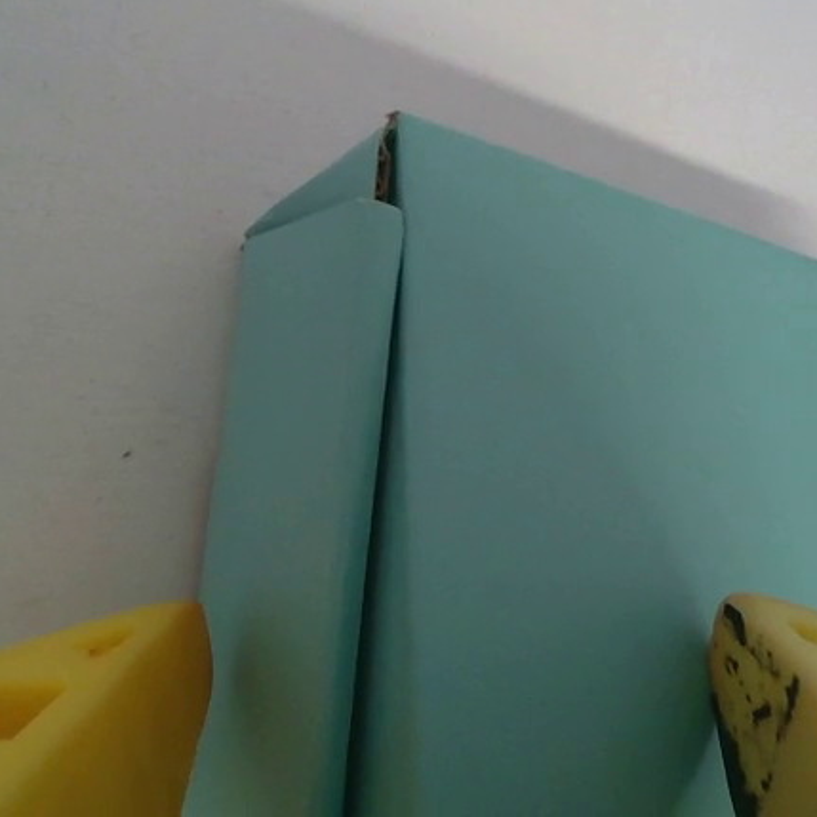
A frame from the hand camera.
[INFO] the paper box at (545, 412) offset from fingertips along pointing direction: 1 cm
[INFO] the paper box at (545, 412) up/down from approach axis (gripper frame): Up 3 cm
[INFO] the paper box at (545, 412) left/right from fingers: Right 1 cm
